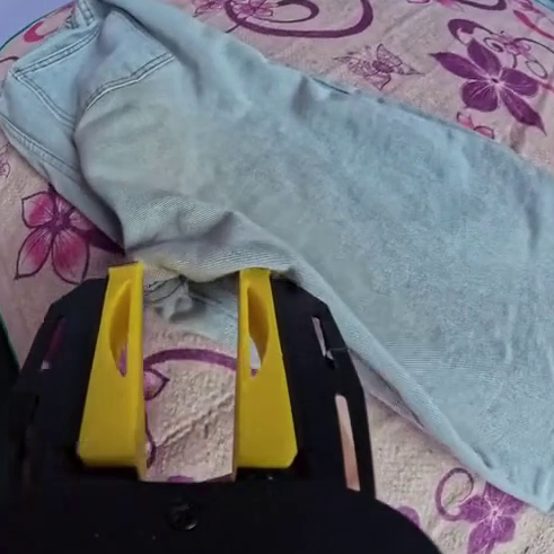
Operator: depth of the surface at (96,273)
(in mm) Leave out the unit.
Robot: 217
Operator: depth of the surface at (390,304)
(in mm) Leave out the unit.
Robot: 212
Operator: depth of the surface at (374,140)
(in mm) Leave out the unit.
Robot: 246
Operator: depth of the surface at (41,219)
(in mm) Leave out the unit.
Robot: 234
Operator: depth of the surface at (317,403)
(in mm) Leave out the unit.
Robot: 76
